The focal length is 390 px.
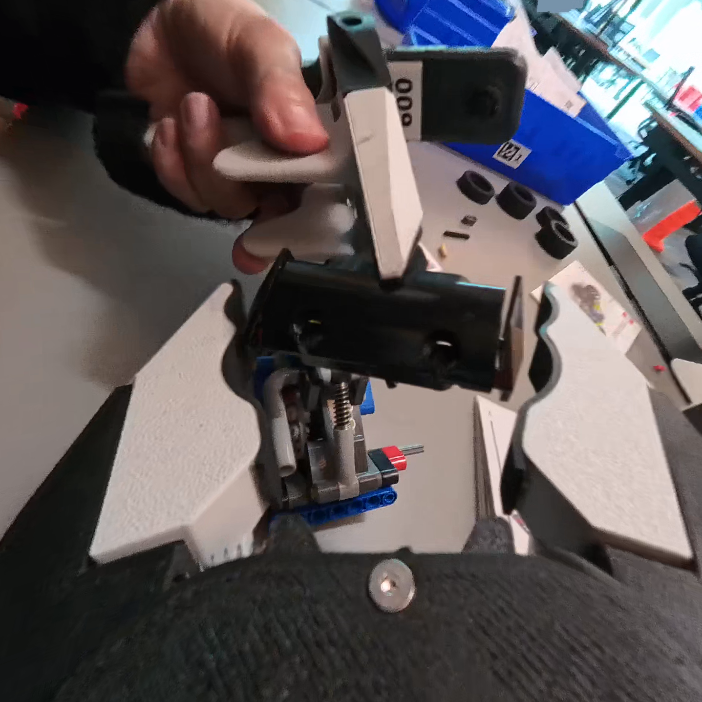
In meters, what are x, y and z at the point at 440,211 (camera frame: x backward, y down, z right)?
(-0.371, -0.140, 0.091)

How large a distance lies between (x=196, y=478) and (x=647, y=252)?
2.421 feet

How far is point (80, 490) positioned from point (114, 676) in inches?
1.26

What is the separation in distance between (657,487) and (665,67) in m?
6.29

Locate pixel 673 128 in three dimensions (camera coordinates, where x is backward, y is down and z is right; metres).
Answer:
(-1.538, -1.010, 1.466)

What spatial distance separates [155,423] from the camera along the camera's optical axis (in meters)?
0.08

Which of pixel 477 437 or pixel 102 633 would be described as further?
pixel 477 437

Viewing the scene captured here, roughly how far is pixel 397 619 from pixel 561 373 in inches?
2.38

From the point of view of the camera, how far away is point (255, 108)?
0.12 metres

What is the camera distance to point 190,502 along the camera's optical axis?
68 millimetres

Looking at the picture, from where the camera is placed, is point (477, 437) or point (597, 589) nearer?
point (597, 589)

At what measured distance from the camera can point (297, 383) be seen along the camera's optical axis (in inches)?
6.36

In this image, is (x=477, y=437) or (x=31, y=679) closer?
(x=31, y=679)

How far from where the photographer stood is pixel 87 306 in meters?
0.19

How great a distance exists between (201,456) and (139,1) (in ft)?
0.63

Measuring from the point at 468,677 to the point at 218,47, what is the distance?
0.19 meters

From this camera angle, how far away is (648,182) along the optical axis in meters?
1.93

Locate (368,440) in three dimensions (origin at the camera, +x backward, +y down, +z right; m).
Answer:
(-0.215, 0.046, 0.011)

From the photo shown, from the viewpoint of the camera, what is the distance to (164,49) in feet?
0.53

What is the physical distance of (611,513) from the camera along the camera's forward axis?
61mm

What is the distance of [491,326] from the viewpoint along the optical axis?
0.09 metres
